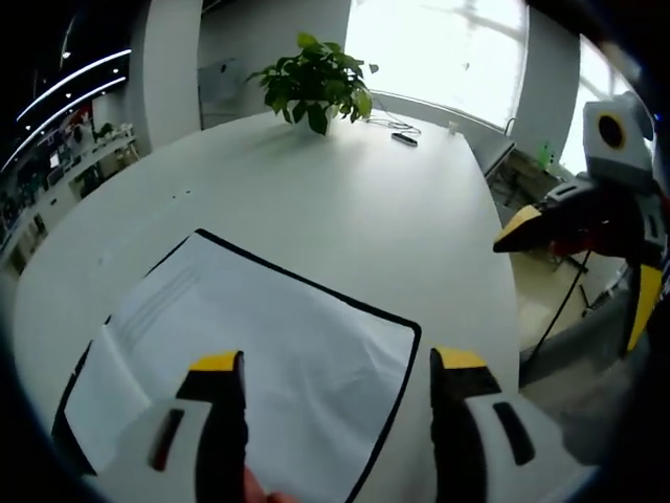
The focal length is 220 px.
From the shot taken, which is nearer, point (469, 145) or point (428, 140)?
point (428, 140)

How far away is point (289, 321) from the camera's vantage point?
0.19 metres

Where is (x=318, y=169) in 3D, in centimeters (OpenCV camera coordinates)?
(-4.1, -17.7, 45.1)

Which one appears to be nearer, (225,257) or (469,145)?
(225,257)

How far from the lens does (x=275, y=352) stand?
0.17 meters

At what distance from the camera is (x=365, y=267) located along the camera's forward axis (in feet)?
0.84

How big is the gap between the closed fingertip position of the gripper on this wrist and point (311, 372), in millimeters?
59

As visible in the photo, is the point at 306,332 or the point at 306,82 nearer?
the point at 306,332

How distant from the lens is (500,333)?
7.68 inches

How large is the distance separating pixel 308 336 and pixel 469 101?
7.716 ft

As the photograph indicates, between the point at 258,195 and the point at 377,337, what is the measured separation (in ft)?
0.98

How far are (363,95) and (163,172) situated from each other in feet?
2.13

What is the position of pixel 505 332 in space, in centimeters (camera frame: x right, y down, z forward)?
(20.0, 9.7, 19.5)

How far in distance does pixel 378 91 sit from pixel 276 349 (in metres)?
2.32

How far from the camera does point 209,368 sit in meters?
0.08

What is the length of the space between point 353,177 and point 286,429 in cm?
42.4

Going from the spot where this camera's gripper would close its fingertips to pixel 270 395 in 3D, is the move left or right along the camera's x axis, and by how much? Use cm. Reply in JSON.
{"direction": "left", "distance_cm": 5.5}

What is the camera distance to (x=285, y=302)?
0.664 ft

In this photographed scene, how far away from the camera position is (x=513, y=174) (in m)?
1.52

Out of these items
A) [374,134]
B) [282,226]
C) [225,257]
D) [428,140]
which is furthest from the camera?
[428,140]

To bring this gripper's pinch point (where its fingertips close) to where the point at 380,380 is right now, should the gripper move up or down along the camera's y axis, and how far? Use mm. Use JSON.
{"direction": "down", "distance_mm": 42}

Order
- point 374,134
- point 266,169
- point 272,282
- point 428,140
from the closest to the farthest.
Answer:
point 272,282 → point 266,169 → point 374,134 → point 428,140

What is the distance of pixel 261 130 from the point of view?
2.355 ft

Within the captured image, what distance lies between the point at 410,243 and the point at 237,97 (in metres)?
3.09

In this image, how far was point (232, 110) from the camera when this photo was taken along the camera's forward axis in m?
2.31

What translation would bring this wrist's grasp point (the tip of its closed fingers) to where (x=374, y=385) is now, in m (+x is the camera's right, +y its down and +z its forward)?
(0.025, 0.045, 0.031)

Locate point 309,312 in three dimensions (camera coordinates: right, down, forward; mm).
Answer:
(-26, 56, 194)
